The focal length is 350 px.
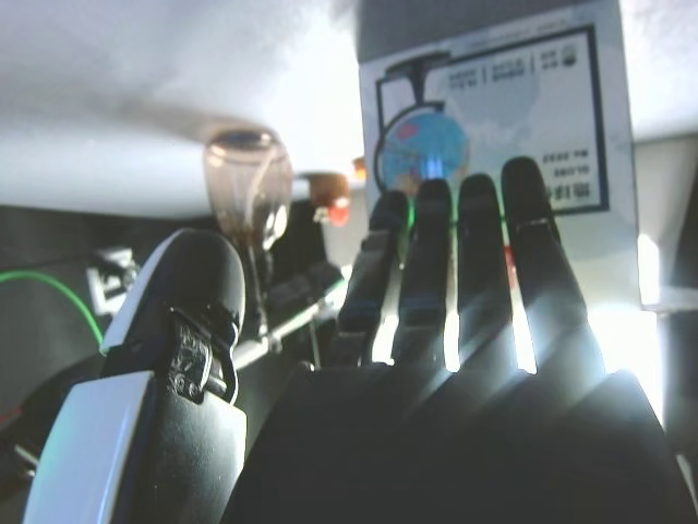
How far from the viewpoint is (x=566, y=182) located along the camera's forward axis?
18.6cm

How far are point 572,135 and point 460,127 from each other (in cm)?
5.8

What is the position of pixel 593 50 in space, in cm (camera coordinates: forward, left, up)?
(18.0, -11.6, 11.4)

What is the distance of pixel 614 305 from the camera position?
0.591 feet

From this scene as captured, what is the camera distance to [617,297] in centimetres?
18.0

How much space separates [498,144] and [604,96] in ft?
0.180

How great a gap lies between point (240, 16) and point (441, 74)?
0.112m

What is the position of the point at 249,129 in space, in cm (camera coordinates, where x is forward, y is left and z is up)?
(32.6, 11.1, 13.2)

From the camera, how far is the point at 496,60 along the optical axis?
195 mm

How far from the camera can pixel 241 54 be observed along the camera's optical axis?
0.694 ft

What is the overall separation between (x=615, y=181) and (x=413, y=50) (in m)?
0.135

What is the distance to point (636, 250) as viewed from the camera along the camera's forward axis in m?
0.177

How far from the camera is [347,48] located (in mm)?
211

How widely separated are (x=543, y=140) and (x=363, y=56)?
0.391 ft

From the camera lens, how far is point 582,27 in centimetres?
18.0

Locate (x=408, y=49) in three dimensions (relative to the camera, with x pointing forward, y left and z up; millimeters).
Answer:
(212, -23, 133)

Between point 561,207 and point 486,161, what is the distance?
4.7 centimetres

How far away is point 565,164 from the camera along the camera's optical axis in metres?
0.186
